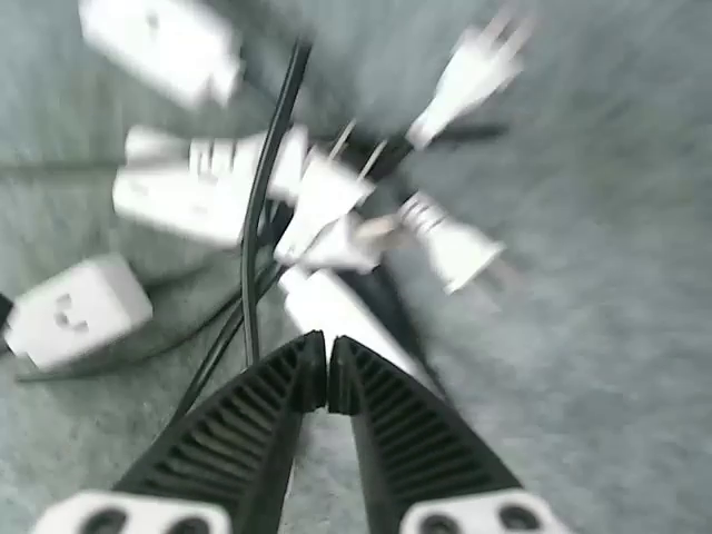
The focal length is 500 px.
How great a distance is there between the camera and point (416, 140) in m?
0.191

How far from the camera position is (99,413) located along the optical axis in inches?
9.21

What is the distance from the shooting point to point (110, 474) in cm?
24.0

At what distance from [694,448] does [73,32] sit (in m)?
0.298

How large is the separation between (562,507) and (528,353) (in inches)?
2.73

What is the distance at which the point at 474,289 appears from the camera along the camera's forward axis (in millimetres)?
201

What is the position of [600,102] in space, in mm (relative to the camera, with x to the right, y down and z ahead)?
(89, -57, 182)

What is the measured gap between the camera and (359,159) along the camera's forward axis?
0.196 meters

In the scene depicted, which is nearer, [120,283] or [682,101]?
[682,101]

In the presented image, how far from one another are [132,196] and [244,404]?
13.9cm

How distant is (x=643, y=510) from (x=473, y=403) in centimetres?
8.3

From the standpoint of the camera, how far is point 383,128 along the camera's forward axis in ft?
0.631

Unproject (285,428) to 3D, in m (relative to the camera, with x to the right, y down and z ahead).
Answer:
(-0.013, 0.033, 0.099)

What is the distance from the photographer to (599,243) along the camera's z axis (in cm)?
19.2

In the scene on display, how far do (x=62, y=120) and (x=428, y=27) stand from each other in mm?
153

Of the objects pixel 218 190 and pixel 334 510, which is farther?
pixel 334 510

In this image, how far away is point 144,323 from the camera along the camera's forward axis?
219 mm

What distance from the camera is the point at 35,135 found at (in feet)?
0.705

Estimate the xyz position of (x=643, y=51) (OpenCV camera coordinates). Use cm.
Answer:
(10.3, -7.4, 17.7)

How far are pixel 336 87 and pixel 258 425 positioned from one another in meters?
0.138
